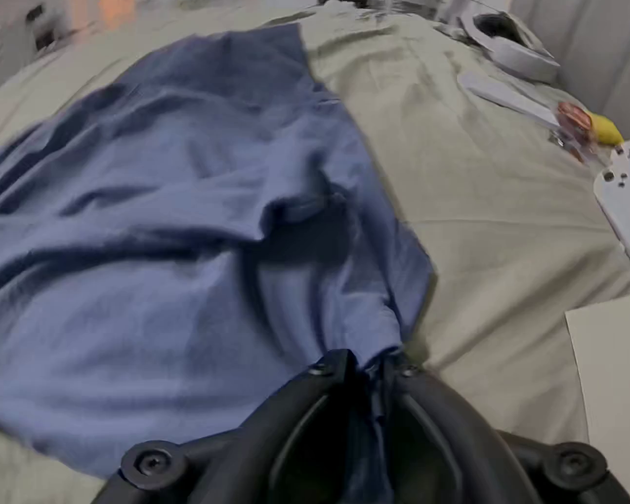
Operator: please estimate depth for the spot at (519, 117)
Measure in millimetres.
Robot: Roughly 227 millimetres.
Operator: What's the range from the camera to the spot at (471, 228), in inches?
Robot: Roughly 5.2 inches.
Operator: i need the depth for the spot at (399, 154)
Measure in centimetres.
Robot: Roughly 16.2 centimetres.
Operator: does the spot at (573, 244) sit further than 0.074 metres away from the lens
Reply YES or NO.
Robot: YES.
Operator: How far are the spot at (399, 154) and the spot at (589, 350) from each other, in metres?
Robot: Roughly 0.168 metres.
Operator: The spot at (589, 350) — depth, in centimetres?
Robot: Roughly 9.4 centimetres.
